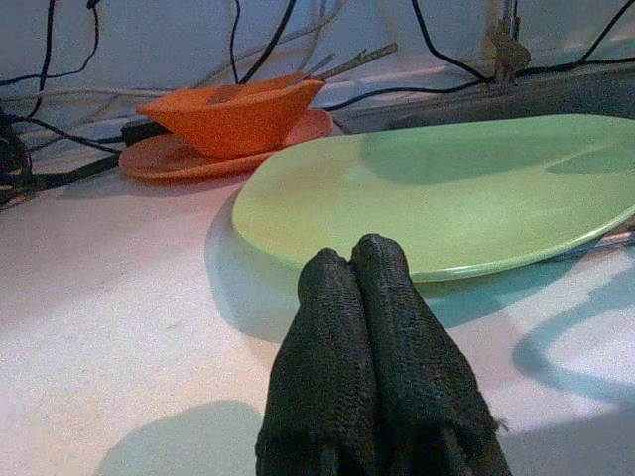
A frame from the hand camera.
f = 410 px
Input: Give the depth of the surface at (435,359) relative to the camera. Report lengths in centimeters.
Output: About 6.3 centimeters.
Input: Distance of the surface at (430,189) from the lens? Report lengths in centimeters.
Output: 24.9 centimeters.
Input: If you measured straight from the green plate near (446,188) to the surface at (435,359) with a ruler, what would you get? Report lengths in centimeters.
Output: It comes to 19.8 centimeters.
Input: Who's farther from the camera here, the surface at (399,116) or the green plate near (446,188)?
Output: The surface at (399,116) is further away.
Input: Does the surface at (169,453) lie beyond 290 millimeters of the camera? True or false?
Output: False
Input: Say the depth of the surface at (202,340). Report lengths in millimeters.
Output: Roughly 172 millimeters.
